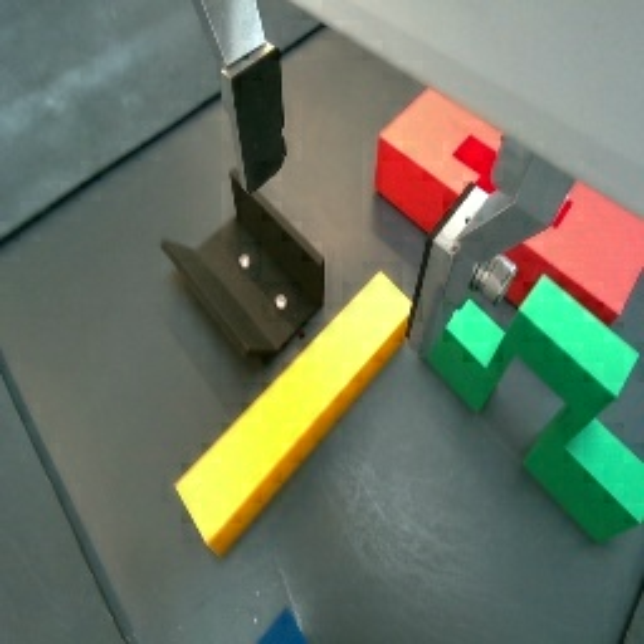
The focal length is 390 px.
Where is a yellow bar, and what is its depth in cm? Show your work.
Pixel: (232, 481)
Edge pixels: (269, 387), (324, 435)
Span in pixels = √((324 - 269)² + (435 - 387)²) = 73 px
Actual span ≈ 5.1 cm
Distance = focal length × actual span / span in pixels = 390 × 5.1 / 73 = 27.2 cm
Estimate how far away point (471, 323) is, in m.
0.297
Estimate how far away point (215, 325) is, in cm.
35.2
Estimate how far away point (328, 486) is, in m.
0.291
